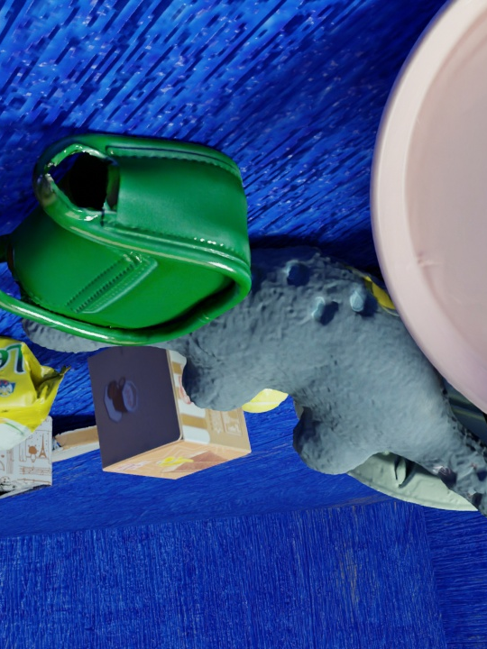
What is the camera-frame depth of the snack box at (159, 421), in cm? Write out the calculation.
Opposite edges: (94, 413), (244, 413)
Actual size across the view ≈ 11.8 cm
Size in pixels = 244 − 94 = 150 px
Focal length ≈ 830 px
Distance = focal length × actual size ÷ size in pixels = 830 × 11.8 ÷ 150 = 65.3 cm
